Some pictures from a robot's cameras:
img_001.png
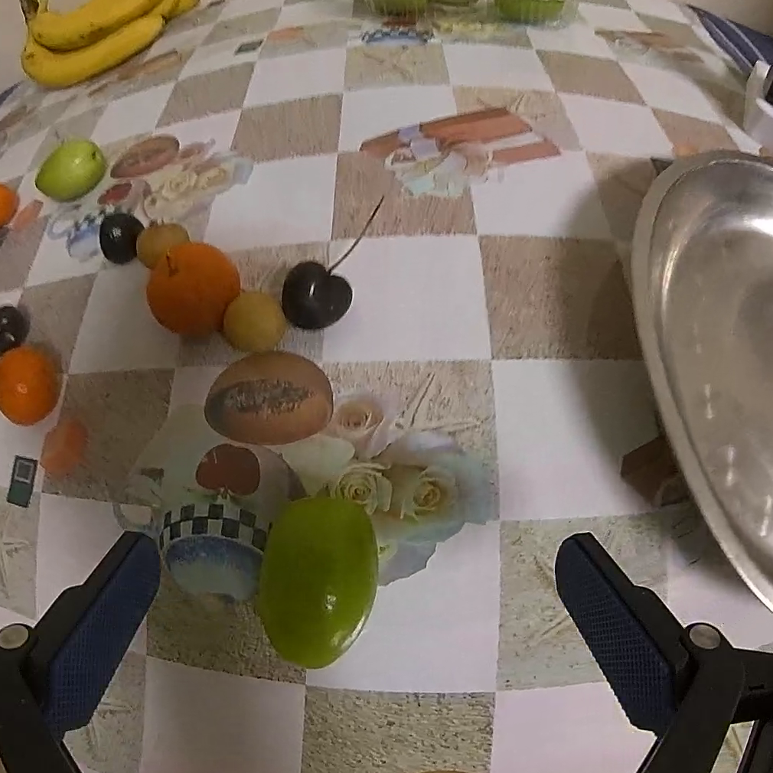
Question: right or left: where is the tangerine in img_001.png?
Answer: left

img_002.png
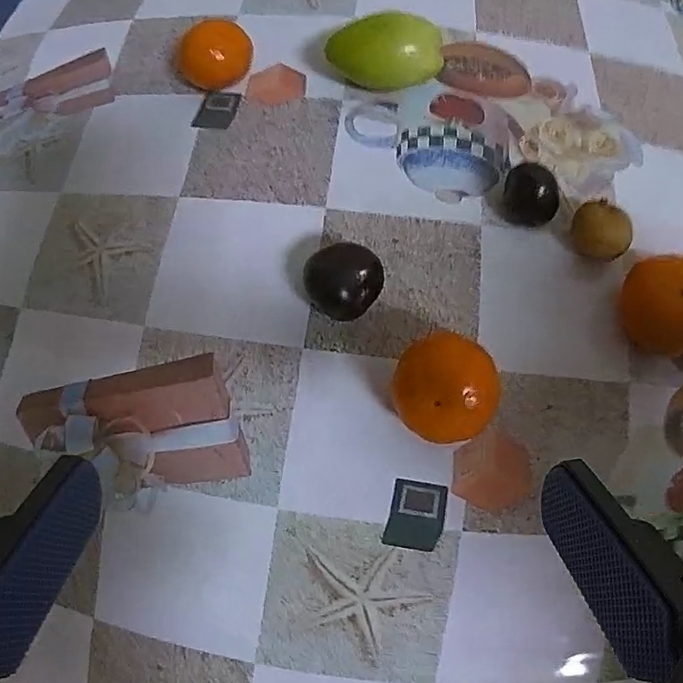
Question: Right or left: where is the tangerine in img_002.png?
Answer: right

